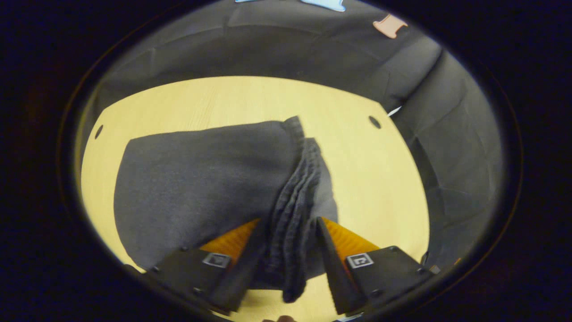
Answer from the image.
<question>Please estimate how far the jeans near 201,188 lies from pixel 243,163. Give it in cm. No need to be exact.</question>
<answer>About 7 centimetres.</answer>
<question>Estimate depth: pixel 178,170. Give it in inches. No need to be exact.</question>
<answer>About 6 inches.</answer>
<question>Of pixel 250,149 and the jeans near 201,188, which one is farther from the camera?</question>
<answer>Pixel 250,149.</answer>
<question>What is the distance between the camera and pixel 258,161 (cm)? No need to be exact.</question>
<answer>About 20 centimetres.</answer>
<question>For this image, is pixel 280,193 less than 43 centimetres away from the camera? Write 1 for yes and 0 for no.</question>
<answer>1</answer>
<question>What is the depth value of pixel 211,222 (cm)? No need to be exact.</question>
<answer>About 14 centimetres.</answer>
